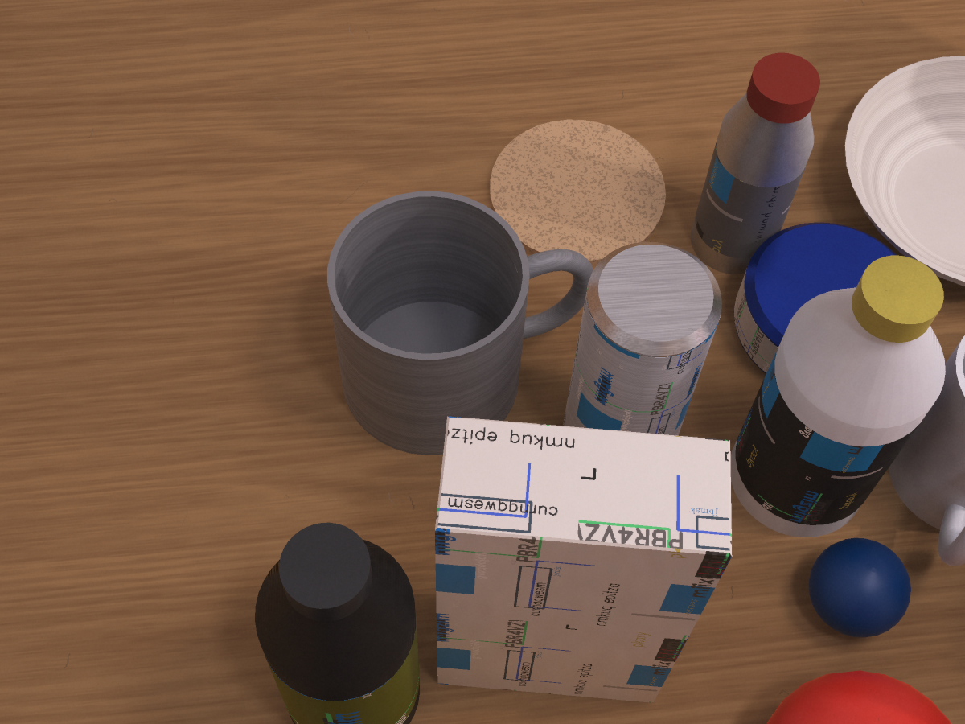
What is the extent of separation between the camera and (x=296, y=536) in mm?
425

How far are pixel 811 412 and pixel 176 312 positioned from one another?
12.59 inches

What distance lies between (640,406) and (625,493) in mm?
119

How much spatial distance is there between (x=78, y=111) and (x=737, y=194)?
0.36 meters

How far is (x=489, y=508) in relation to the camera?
404 millimetres

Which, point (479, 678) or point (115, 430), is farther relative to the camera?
point (115, 430)

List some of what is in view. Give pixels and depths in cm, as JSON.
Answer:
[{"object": "can", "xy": [642, 339], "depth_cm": 48.6}, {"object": "bottle", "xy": [840, 399], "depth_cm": 49.1}]

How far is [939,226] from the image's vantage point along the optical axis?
2.219 ft

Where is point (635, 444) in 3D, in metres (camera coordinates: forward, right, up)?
(0.417, 0.050, -0.027)

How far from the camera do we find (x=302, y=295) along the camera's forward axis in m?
0.65

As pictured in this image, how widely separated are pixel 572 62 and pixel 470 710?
375 mm

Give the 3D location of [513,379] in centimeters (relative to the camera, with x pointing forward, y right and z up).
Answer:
(59.3, 1.4, -0.8)

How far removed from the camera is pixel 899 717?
0.48 meters

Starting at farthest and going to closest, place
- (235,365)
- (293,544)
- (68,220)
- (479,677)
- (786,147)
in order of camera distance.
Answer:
1. (68,220)
2. (235,365)
3. (786,147)
4. (479,677)
5. (293,544)

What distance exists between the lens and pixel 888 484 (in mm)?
606

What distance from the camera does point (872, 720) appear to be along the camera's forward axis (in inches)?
18.78

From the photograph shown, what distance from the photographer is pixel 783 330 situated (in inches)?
23.84

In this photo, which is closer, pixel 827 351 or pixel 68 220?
pixel 827 351
